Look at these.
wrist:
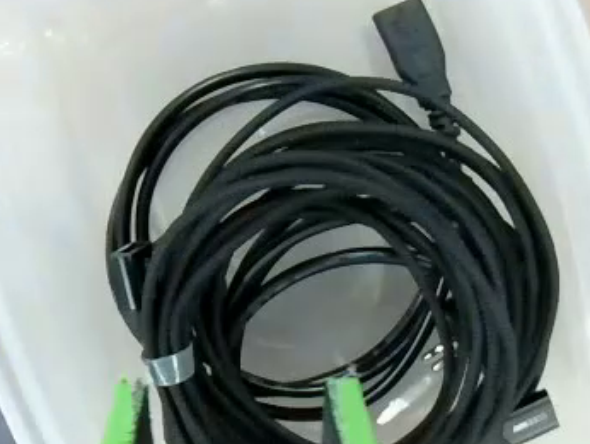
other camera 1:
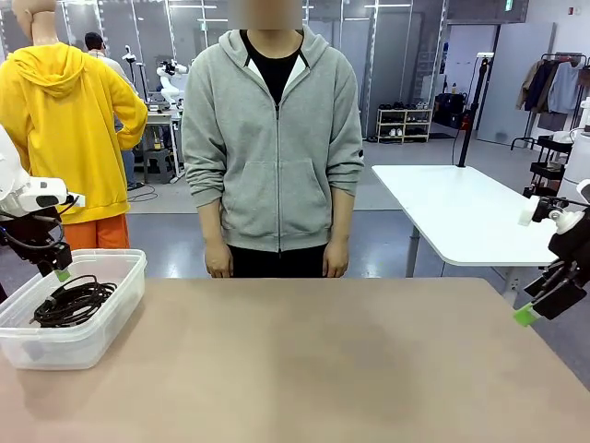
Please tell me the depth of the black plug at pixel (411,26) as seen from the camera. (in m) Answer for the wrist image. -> 0.250 m
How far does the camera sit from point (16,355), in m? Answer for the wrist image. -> 0.179 m
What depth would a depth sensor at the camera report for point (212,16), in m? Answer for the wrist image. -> 0.267 m
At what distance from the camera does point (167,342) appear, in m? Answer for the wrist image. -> 0.220 m
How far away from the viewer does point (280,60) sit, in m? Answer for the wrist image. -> 0.270 m
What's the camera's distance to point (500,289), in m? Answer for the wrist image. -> 0.220 m
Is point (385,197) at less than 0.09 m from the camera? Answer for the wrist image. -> no
